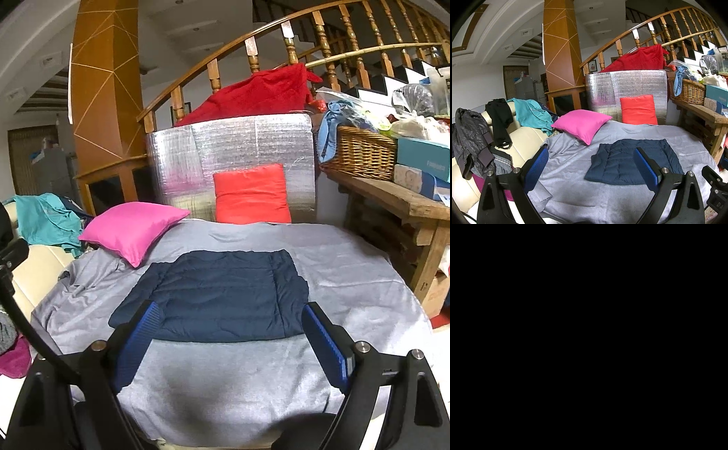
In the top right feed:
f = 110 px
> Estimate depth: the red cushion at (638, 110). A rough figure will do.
Roughly 1061 millimeters.
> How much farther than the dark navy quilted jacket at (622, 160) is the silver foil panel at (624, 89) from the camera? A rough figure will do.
Roughly 697 millimeters.
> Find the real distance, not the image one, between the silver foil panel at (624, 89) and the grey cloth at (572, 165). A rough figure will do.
Roughly 995 millimeters.
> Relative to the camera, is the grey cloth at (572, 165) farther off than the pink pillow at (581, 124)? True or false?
False.
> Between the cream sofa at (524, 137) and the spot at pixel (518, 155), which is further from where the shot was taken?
The cream sofa at (524, 137).
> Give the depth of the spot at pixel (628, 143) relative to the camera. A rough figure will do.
Roughly 578 millimeters.
